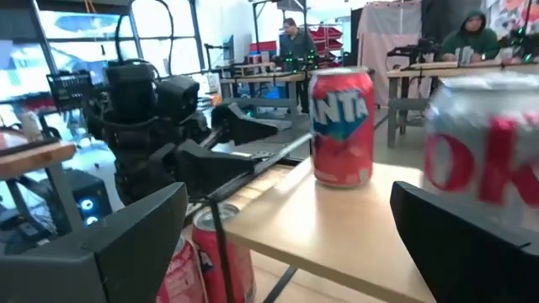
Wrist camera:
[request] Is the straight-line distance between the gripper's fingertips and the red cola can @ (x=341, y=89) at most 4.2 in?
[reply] no
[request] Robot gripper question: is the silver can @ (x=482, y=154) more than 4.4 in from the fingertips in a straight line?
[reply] no
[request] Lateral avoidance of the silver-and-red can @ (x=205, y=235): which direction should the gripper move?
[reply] right
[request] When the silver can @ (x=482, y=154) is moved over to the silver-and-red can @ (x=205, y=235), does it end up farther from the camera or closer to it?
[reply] farther
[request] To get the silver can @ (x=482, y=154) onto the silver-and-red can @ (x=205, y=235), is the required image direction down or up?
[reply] down
